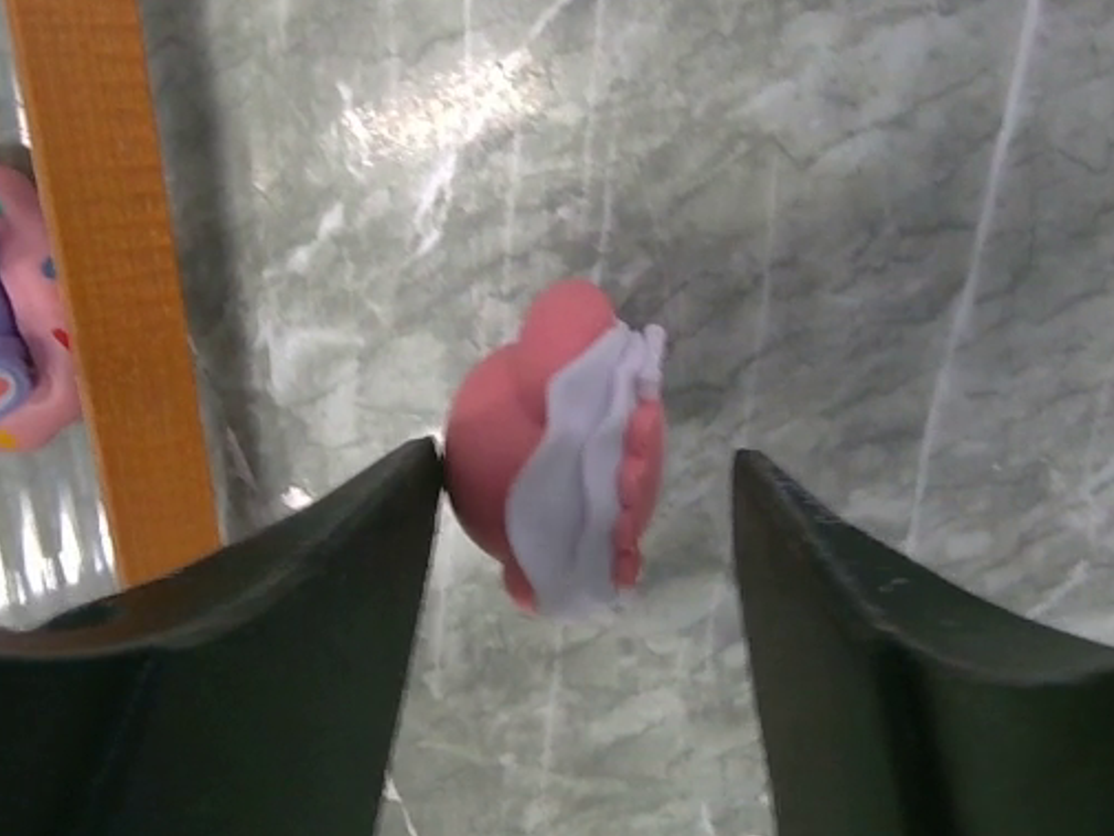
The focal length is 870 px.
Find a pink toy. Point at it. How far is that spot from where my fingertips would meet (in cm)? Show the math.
Where the fingertips would meet: at (582, 463), depth ≈ 14.9 cm
Pink toy: at (554, 437), depth ≈ 12.7 cm
Ahead = object depth - fingertip depth = 12.7 - 14.9 = -2.2 cm
Right of the fingertips ≈ -0.3 cm
Down from the fingertips ≈ -0.6 cm
Distance = √(ahead² + right² + down²) = √((-2.2)² + (-0.3)² + (-0.6)²) = 2.3 cm
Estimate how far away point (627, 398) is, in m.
0.133
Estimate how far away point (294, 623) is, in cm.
8.5
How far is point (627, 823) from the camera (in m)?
0.220
